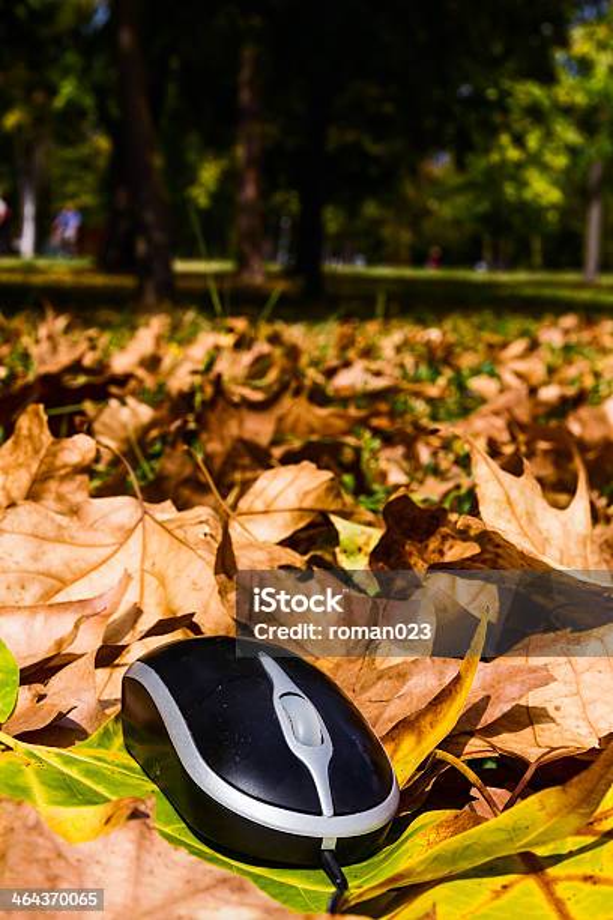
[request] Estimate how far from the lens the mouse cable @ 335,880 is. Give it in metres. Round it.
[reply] 0.50 m
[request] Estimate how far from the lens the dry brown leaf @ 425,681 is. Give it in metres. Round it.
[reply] 0.60 m
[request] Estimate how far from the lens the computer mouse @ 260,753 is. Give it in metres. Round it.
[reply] 0.52 m
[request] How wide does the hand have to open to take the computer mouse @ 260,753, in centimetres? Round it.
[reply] 6 cm
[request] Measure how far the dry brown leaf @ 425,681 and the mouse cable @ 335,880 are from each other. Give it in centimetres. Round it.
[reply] 12 cm
